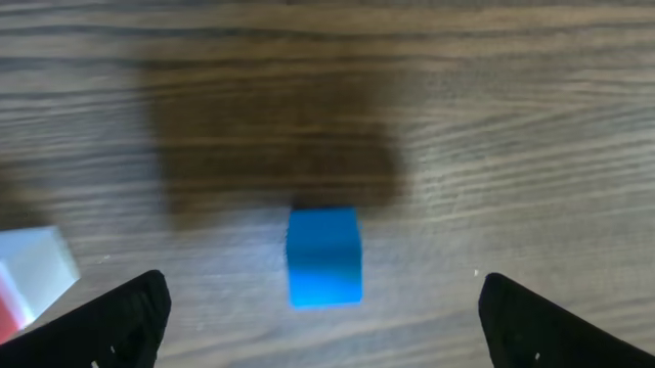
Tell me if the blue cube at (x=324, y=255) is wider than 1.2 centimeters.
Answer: yes
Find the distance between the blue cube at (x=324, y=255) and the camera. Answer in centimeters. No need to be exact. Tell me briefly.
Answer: The range from the camera to the blue cube at (x=324, y=255) is 11 centimeters.
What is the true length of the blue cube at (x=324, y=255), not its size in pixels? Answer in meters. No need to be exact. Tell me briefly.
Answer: The longest measurement of the blue cube at (x=324, y=255) is around 0.04 meters.
